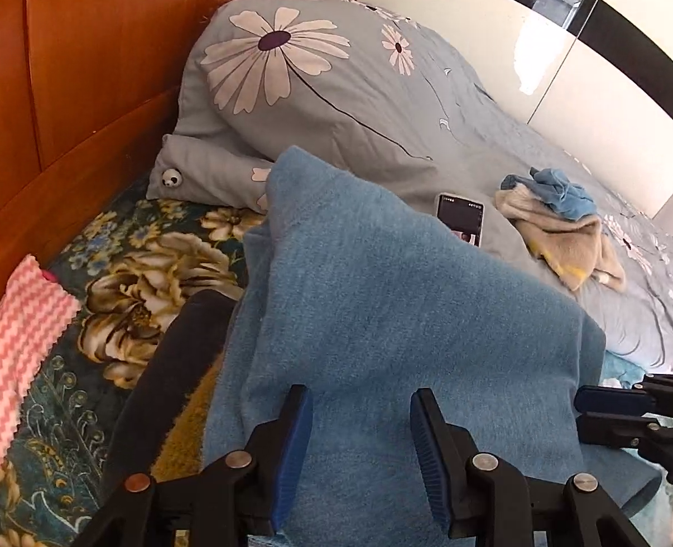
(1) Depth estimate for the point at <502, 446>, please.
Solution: About 11 centimetres
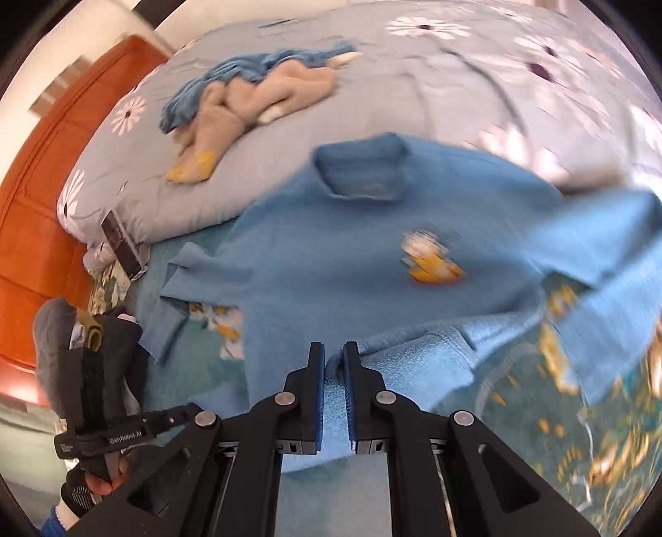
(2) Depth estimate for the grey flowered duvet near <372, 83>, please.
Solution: About 28 centimetres
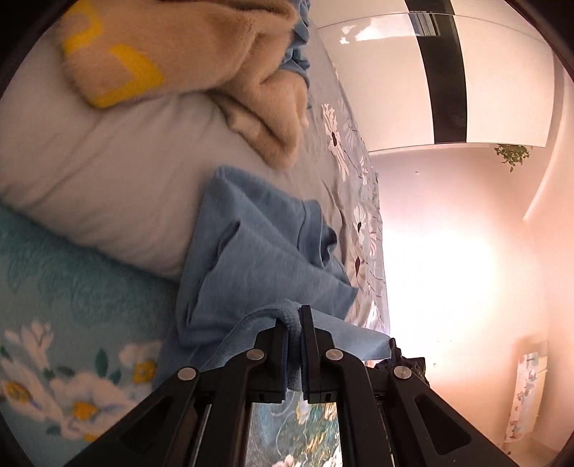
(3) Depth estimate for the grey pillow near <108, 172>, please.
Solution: About 9 centimetres
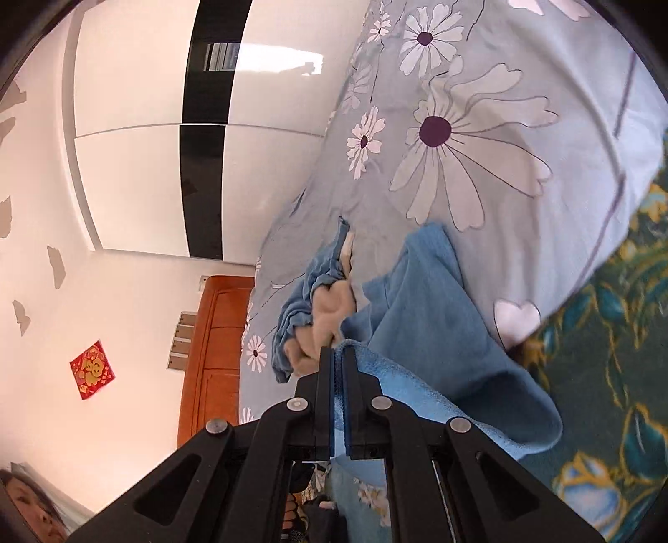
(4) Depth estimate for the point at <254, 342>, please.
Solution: About 108 centimetres
